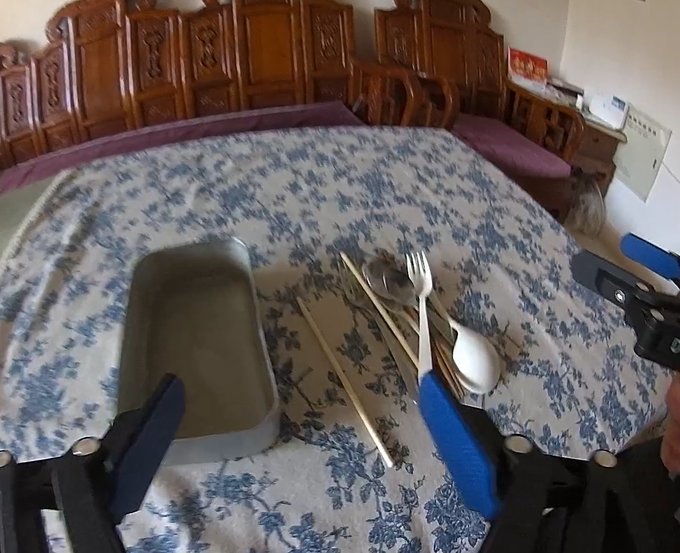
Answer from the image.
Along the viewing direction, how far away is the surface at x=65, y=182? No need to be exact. It's roughly 539 millimetres from the lens.
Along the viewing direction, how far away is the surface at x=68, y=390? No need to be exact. It's roughly 241 millimetres from the lens.
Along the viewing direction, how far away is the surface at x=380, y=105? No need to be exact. It's roughly 1040 millimetres from the lens.
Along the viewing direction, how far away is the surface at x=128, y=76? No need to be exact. It's roughly 993 millimetres from the lens.
